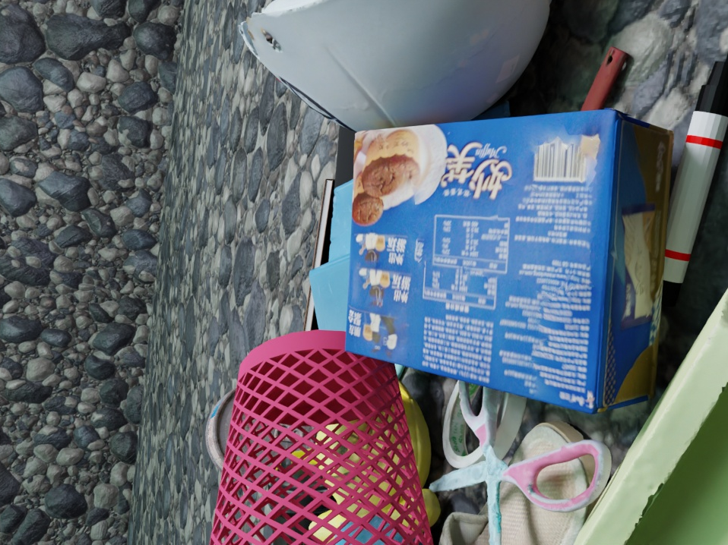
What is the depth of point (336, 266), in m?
0.55
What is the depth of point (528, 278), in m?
0.40
